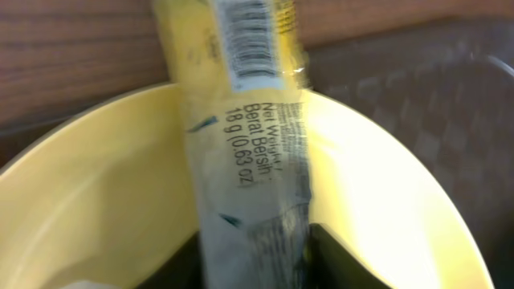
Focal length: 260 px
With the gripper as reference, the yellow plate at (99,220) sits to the left.
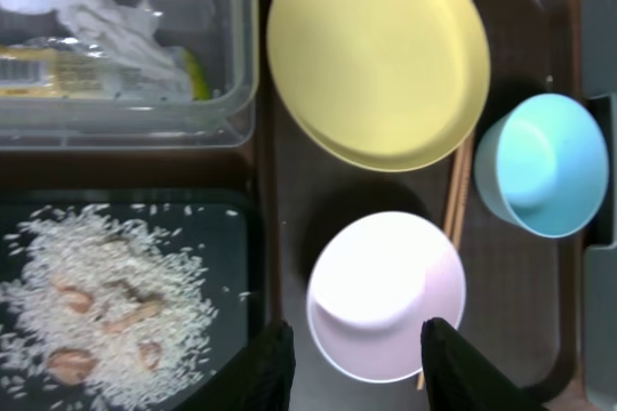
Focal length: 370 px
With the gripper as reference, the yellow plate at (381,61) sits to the right.
